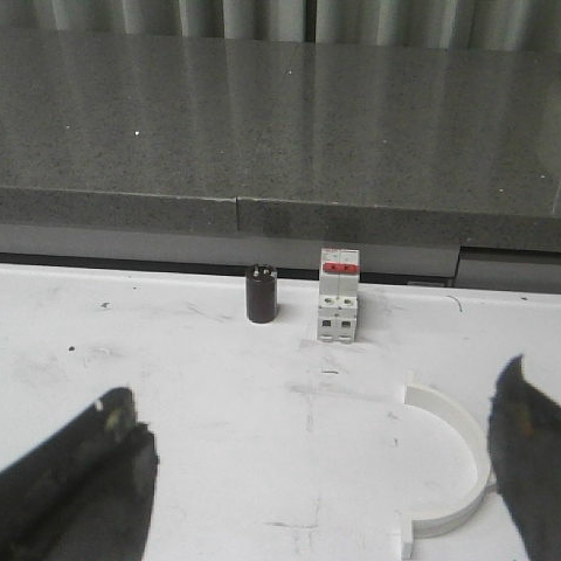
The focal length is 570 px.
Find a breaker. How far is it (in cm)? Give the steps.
Position in the image: (339, 263)
Edge pixels: (337, 339), (340, 249)
Size in the image = √((340 − 337)² + (339 − 249)²) = 90 px
Physical size ≈ 8.3 cm
Distance from the camera = focal length × physical size / size in the image = 570 × 8.3 / 90 = 52.6 cm
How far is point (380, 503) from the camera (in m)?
0.404
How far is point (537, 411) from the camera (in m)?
0.096
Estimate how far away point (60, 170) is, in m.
0.605
